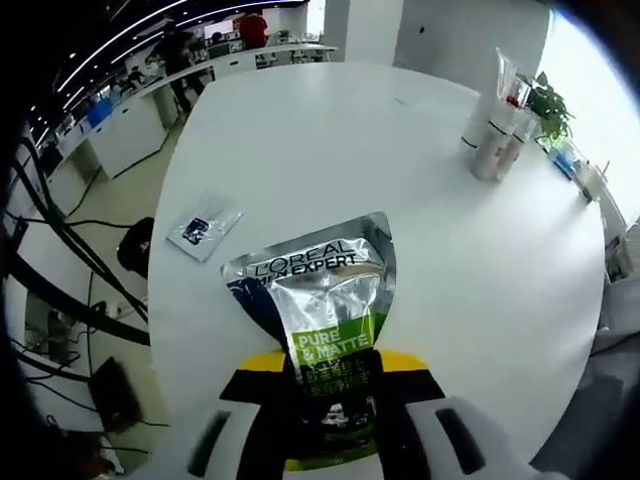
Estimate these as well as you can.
**Question:** What's the z-distance of the round white table at (x=330, y=149) from the camera, in centimetres? Number only.
**Answer:** 23.4

**Question:** What's the z-distance of the small dark sachet at (x=201, y=227) from the camera, in centimetres? Number only.
**Answer:** 16.8

**Question:** What's the z-distance of the point at (x=393, y=180) from the camera, in centimetres? Number only.
**Answer:** 20.7

**Question:** What's the z-distance of the point at (x=493, y=367) from the camera, in centimetres? Number only.
**Answer:** 10.0

**Question:** What's the z-distance of the point at (x=374, y=354) from the camera, in centimetres? Number only.
**Answer:** 9.4

**Question:** What's the z-distance of the point at (x=335, y=122) from the camera, in centimetres? Number only.
**Answer:** 28.0

**Question:** Give me the depth of the point at (x=412, y=238). Answer in centimetres. Number only.
**Answer:** 16.5

**Question:** How far away does the point at (x=433, y=276) sit from the point where this was shot, in centimetres? Number only.
**Answer:** 14.5

